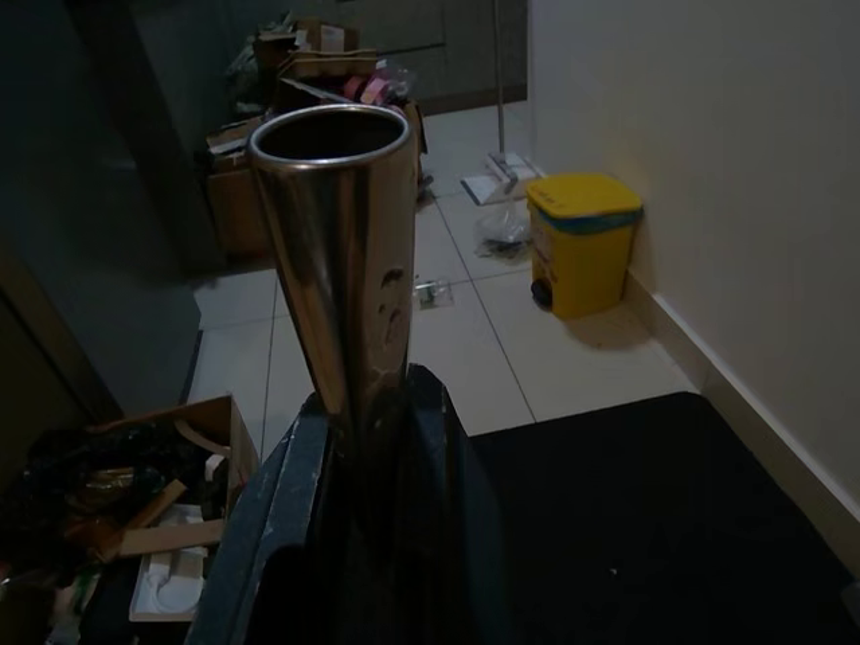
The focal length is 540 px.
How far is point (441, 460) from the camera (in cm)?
7.1
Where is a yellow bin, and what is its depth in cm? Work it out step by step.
Position in the image: (583, 214)
Edges: (532, 247), (630, 242)
Apparent size = sqrt((630 - 532)^2 + (247 - 242)^2) = 98 px
Physical size: about 22.0 cm
Distance = focal length * physical size / apparent size = 540 * 22.0 / 98 = 121.2 cm
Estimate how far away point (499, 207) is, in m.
1.776
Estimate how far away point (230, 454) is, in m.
0.854
